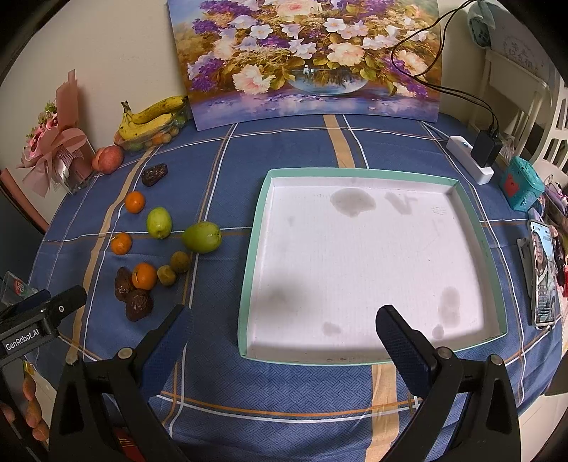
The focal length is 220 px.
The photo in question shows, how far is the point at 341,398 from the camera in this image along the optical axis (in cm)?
15.7

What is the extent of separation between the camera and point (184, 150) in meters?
0.39

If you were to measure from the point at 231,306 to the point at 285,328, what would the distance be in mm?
61

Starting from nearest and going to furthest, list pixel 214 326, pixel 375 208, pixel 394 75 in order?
pixel 214 326
pixel 375 208
pixel 394 75

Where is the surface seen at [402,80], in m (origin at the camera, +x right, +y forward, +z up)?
(0.258, 0.318, 0.352)

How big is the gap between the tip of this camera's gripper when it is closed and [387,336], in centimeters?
6.4

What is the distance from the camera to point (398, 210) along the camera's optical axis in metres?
0.26

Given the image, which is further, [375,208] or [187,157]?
[187,157]

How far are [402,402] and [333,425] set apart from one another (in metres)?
0.07

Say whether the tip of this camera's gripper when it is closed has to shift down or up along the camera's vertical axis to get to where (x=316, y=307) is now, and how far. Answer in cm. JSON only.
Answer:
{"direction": "down", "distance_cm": 2.7}

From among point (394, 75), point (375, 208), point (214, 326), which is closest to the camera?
point (214, 326)

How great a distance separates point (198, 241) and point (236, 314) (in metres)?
0.09

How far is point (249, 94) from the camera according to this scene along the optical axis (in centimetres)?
37.6

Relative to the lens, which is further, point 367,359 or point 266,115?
point 266,115

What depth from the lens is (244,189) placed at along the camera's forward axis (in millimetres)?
303

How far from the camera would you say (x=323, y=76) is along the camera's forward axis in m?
0.34

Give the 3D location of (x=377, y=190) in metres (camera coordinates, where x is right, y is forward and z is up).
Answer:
(0.132, 0.276, 0.074)

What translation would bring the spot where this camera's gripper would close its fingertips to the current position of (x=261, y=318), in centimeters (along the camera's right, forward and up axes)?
(-2.3, 7.8, -3.8)

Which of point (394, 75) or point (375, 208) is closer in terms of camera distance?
point (375, 208)

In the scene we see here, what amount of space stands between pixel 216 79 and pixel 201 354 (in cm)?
48.9

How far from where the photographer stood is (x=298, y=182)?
28.7cm

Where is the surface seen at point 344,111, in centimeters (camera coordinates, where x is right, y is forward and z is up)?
(13.2, 39.4, 28.7)

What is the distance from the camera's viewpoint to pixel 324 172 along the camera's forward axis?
27.3 cm

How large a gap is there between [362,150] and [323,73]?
0.20 metres

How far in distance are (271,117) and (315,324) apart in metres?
0.42

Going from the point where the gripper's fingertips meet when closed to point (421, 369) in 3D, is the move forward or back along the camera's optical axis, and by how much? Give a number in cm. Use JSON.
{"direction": "back", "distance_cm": 7.2}

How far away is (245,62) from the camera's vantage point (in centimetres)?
32.2
